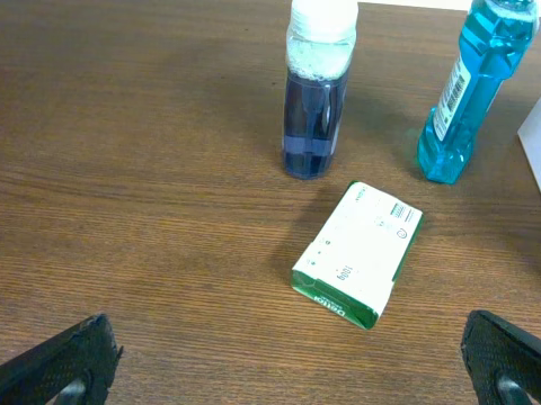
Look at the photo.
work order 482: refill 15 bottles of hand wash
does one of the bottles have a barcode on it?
yes, the teal bottle has a barcode on its label.
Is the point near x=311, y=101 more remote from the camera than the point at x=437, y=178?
No
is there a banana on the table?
no, there's no banana in view.
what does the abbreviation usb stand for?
universal serial bus
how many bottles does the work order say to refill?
15 bottles
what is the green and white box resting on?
a brown wooden surface
